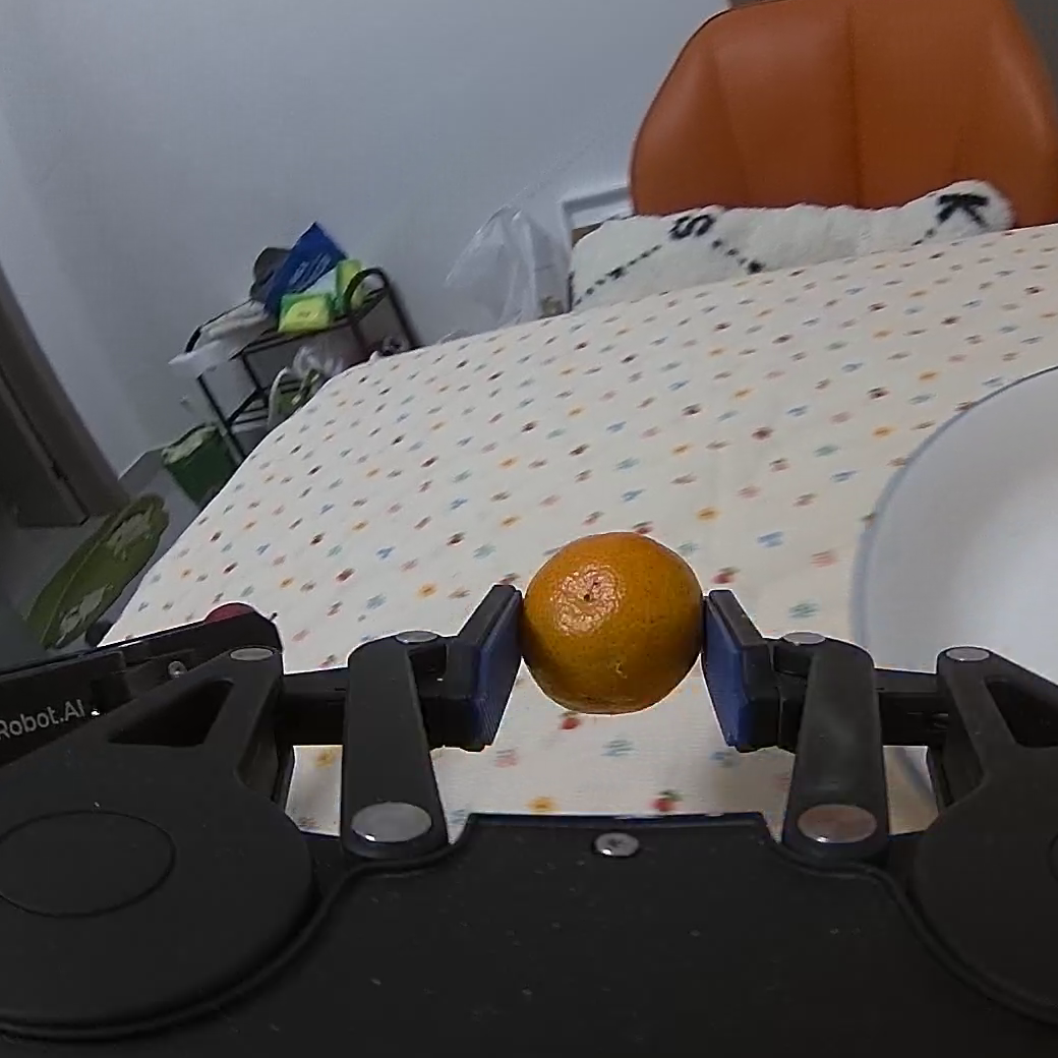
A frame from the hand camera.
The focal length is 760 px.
Should the white plate located at (1026, 533) be moved right or left so that it lands in the horizontal middle of the photo?
left

Suppose the orange located at (613, 606) doesn't move. Would the white plate located at (1026, 533) have to travel farther from the camera or closer to the camera to reach it?
closer

In this wrist-camera shot, is the white plate located at (1026, 533) to the right or the left of the orange located at (613, 606)?
right

Is the orange located at (613, 606) too wide to grasp if the fingers open to 50 mm?
no

